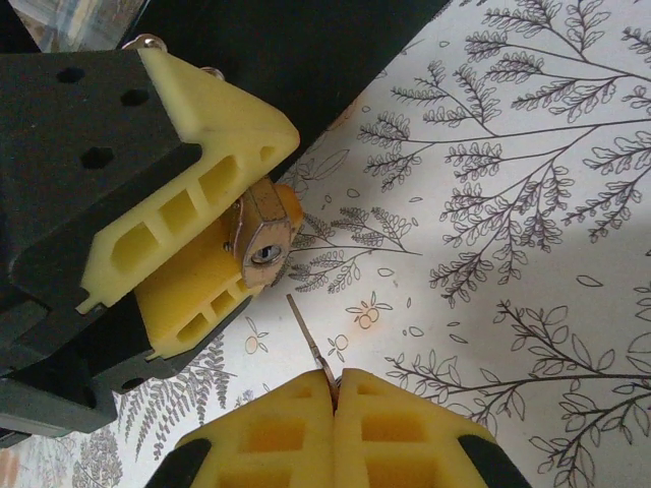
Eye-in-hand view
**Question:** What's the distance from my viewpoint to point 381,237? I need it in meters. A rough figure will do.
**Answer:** about 0.14 meters

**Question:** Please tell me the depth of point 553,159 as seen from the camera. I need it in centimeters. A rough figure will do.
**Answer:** about 11 centimeters

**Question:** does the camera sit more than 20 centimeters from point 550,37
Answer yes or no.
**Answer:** no

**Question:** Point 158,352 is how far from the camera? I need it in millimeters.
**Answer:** about 110 millimeters

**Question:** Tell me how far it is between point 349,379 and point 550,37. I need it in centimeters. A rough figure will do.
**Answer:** about 12 centimeters

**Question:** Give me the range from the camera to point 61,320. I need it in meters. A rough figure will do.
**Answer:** about 0.08 meters

